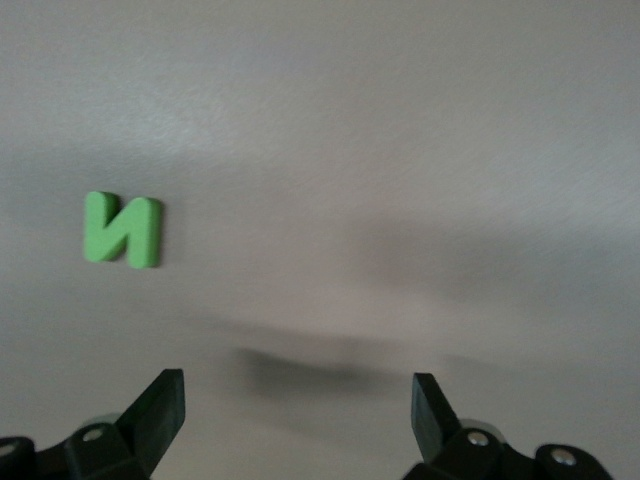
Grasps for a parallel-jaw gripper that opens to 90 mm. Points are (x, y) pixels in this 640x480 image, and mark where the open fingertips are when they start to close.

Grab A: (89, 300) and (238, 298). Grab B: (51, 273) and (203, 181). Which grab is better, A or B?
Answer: B

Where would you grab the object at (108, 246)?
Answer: [[69, 220], [180, 237]]

